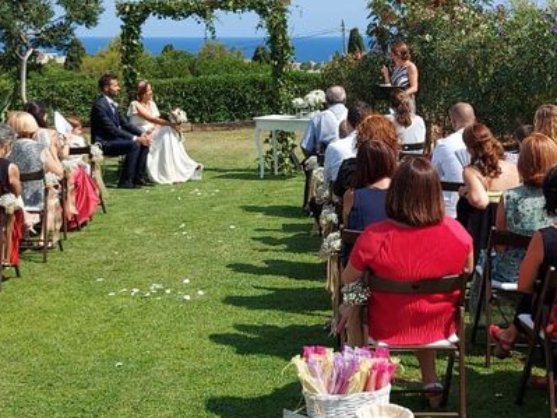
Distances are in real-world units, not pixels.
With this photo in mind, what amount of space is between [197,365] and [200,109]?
59.1 ft

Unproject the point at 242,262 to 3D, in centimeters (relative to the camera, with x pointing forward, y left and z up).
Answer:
(900, 33, -49)

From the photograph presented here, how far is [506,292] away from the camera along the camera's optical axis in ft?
18.8

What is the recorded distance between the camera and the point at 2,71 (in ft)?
128

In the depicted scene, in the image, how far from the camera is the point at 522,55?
1302 centimetres

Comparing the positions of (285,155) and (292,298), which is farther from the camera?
(285,155)

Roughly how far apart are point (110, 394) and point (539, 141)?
2886 millimetres

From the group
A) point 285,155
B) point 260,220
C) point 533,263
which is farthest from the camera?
point 285,155

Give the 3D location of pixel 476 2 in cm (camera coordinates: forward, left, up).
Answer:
(1549, -322, 336)

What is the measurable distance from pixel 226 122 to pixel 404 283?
1919 centimetres

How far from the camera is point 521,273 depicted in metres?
4.81

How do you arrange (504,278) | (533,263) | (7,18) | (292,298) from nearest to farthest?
(533,263) → (504,278) → (292,298) → (7,18)

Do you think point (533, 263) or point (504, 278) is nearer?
point (533, 263)

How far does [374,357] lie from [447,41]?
10.9 metres

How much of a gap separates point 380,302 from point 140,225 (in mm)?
6620

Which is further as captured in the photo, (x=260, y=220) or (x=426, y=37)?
(x=426, y=37)

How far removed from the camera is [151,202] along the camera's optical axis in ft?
41.9

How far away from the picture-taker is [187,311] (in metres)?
7.38

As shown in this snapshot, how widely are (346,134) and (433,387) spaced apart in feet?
12.8

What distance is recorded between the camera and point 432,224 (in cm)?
477

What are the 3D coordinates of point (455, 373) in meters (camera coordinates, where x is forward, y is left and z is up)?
(5.77, -1.06, -0.98)

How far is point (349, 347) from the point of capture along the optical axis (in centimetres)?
471

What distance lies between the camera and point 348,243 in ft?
18.4
